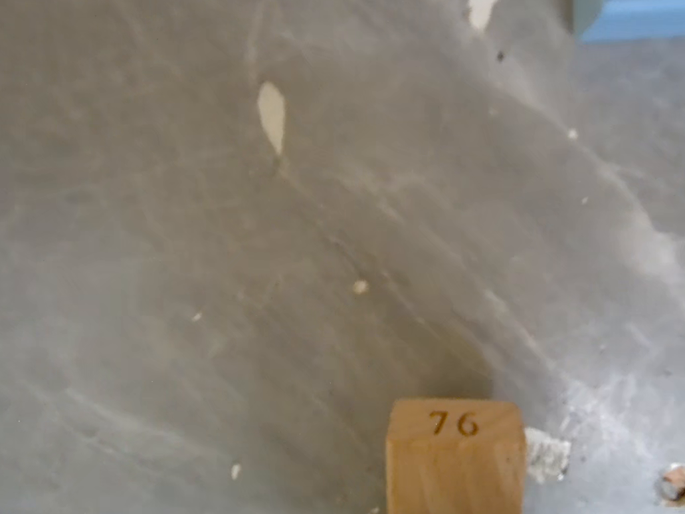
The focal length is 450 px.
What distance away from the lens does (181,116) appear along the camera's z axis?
0.312ft

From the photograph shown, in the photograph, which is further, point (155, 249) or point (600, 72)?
point (155, 249)

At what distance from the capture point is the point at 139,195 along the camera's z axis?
3.93 inches

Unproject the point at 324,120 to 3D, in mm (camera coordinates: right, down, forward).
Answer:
(-2, -24, 89)

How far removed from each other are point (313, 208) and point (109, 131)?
40 mm

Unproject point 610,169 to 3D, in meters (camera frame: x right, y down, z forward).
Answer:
(0.052, -0.016, 0.078)

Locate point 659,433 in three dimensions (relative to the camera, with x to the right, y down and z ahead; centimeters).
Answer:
(7.0, 3.7, 8.4)

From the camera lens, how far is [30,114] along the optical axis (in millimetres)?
101

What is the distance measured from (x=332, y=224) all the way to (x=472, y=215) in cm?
2.8

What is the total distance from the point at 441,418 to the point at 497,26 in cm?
6.6

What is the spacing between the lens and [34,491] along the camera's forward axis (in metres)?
0.119

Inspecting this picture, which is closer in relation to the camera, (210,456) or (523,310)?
(523,310)

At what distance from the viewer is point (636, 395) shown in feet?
0.275

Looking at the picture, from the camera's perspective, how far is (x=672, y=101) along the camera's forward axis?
0.243 feet

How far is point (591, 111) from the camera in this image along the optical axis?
0.255ft

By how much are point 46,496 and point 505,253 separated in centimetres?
11.9

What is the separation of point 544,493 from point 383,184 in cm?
7.5

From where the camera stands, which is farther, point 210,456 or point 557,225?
point 210,456

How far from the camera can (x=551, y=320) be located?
3.36 inches

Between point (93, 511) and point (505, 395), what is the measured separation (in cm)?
10.0

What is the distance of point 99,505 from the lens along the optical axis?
4.57 inches
